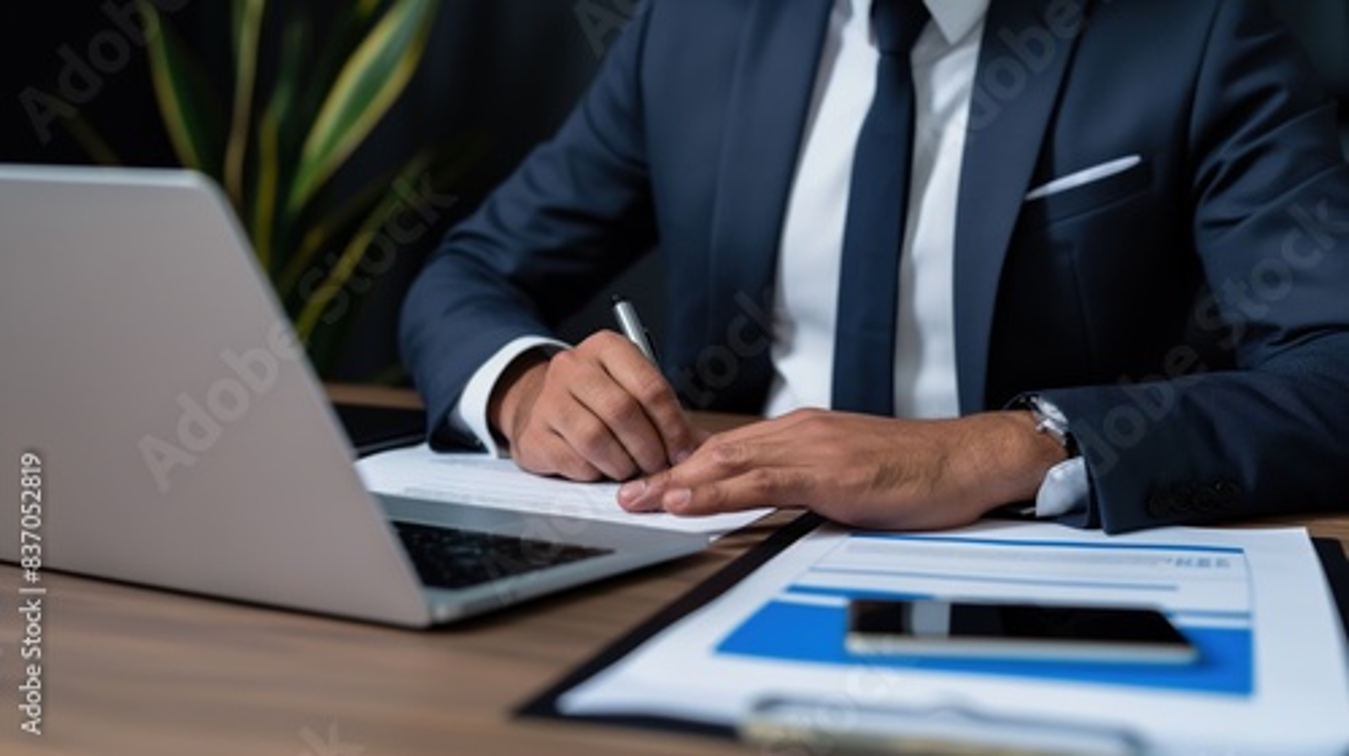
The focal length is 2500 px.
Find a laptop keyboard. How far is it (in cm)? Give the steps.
Location: (481, 554)
Edge pixels: (408, 552), (611, 552)
Size in the image = 611 - 408 = 203 px
Physical size ≈ 8.9 cm
Depth = focal length · physical size / size in the image = 2500 · 8.9 / 203 = 109.6 cm
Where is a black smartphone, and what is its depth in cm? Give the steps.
Location: (1015, 630)
Edge pixels: (848, 625), (1196, 649)
Size in the image = √((1196 - 848)² + (649 - 625)²) = 349 px
Physical size ≈ 13.8 cm
Depth = focal length · physical size / size in the image = 2500 · 13.8 / 349 = 98.9 cm
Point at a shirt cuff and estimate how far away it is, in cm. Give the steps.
Location: (486, 382)
Edge pixels: (462, 430), (530, 336)
Size in the image = √((530 - 462)² + (430 - 336)²) = 116 px
Physical size ≈ 6.6 cm
Depth = focal length · physical size / size in the image = 2500 · 6.6 / 116 = 142.2 cm
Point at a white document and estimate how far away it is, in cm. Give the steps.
Location: (513, 487)
Edge pixels: (357, 460), (762, 514)
Size in the image = √((762 - 357)² + (514 - 460)²) = 409 px
Physical size ≈ 21.2 cm
Depth = focal length · physical size / size in the image = 2500 · 21.2 / 409 = 129.6 cm
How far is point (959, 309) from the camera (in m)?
1.536
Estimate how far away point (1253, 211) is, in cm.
149.5
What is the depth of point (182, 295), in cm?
97.6
